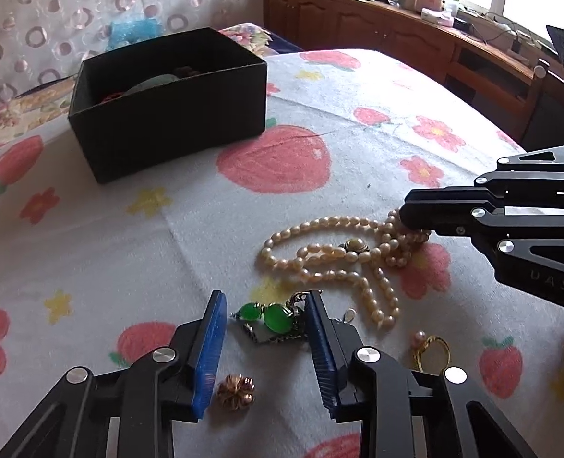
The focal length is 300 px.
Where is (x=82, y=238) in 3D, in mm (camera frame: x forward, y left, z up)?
(144, 116, -6)

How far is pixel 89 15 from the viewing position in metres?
1.163

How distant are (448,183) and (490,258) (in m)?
0.102

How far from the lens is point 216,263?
14.1cm

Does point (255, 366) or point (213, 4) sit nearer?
point (255, 366)

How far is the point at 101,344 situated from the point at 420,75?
0.436m

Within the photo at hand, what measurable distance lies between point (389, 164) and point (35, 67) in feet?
6.900

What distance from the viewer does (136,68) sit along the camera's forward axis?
0.218 meters

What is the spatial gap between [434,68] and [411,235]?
1276 mm

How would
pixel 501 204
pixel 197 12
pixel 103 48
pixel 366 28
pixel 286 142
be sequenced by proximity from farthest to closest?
pixel 197 12 → pixel 103 48 → pixel 366 28 → pixel 286 142 → pixel 501 204

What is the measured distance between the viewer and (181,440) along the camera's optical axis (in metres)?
0.089

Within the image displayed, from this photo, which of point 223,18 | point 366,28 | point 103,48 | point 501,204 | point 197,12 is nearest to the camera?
point 501,204

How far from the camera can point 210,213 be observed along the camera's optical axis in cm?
16.0

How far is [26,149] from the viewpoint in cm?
19.8

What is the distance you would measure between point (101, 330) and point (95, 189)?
0.331 feet

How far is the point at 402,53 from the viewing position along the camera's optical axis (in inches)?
44.25

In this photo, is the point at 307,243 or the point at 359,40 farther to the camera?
the point at 359,40

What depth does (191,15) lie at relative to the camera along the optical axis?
1.531m

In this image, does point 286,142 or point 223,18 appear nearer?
point 286,142

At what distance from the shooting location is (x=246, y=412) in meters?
0.100

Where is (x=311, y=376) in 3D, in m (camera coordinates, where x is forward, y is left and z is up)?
(0.111, -0.013, -0.061)

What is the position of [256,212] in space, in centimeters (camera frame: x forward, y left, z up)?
(16.3, 1.4, 0.9)

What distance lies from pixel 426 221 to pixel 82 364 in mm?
184
